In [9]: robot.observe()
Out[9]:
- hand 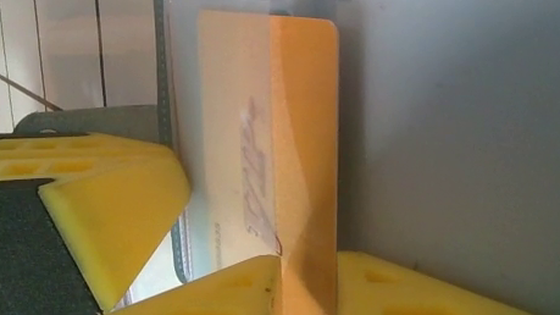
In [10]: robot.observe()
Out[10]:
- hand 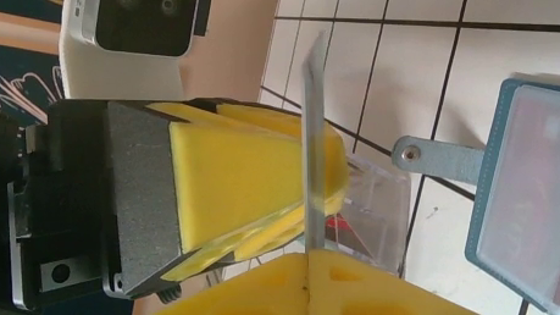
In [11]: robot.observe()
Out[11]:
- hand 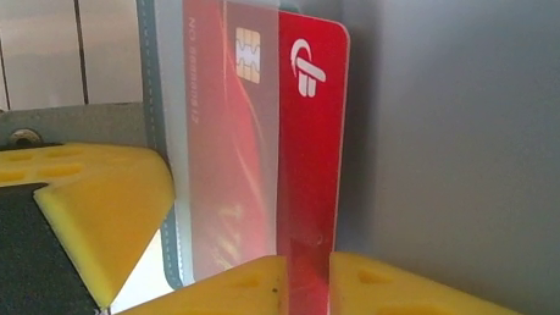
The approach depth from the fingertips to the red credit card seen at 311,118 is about 0.013 m.
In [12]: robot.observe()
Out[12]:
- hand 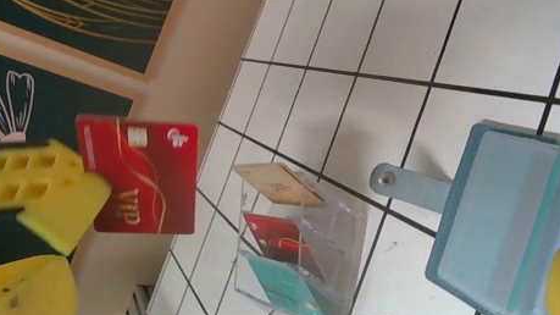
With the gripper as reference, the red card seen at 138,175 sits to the left.
